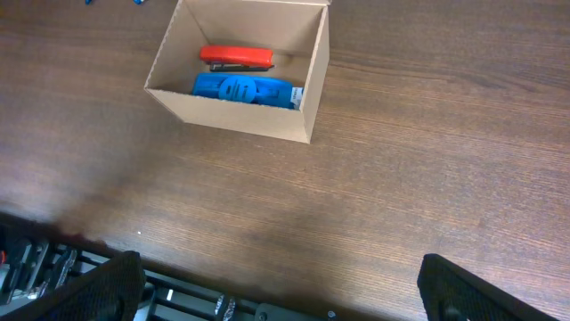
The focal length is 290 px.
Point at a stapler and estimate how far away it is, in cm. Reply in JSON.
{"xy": [228, 58], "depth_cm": 40.4}
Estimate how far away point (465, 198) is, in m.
0.34
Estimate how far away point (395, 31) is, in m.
0.42
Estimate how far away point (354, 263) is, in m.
0.34
